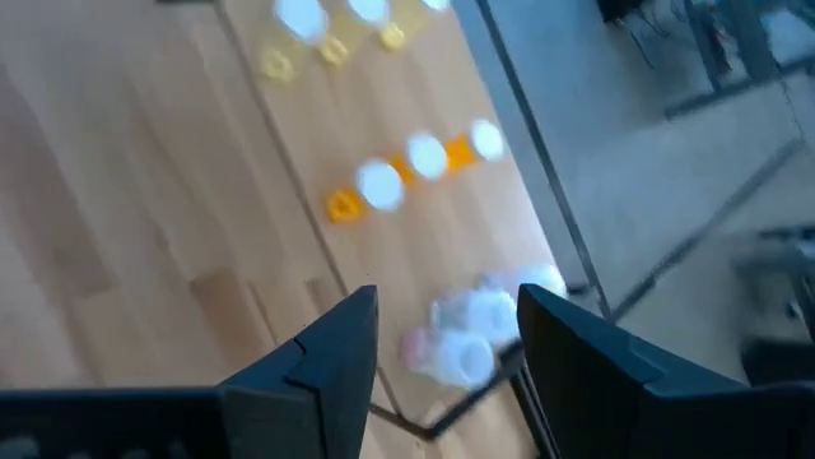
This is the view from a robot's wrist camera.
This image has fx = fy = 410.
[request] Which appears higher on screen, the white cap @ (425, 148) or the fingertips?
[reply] The white cap @ (425, 148)
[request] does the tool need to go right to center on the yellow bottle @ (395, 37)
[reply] No
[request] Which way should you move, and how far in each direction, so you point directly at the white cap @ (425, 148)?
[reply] Left by 0.5 cm, up by 1.5 cm
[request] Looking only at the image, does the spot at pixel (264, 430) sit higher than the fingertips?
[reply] No
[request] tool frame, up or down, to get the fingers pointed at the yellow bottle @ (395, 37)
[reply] Up
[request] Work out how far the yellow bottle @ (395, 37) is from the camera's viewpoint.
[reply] 31.2 cm
